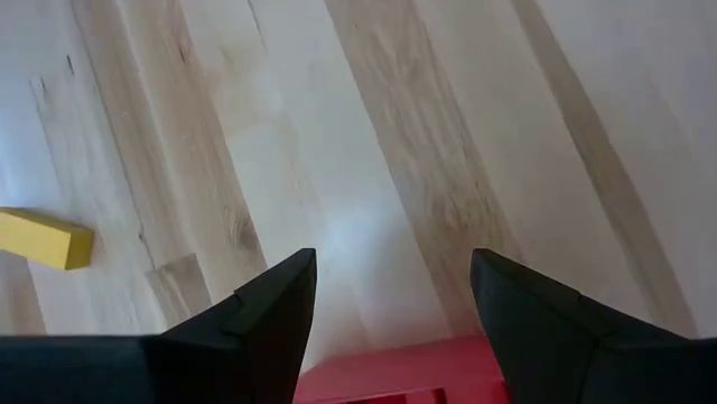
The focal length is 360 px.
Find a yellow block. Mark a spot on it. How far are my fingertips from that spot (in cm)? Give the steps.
Where the fingertips would meet: pixel (395, 268), depth ≈ 11.0 cm
Yellow block: pixel (53, 241), depth ≈ 23.1 cm
Forward = object depth − fingertip depth = 23.1 − 11.0 = 12.1 cm
Right of the fingertips ≈ -20.9 cm
Down from the fingertips ≈ 0.4 cm
Straight-line distance = √(forward² + right² + down²) = √(12.1² + (-20.9)² + 0.4²) = 24.2 cm
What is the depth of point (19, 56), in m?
0.259
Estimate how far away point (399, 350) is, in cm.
19.0
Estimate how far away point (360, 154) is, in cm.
20.1
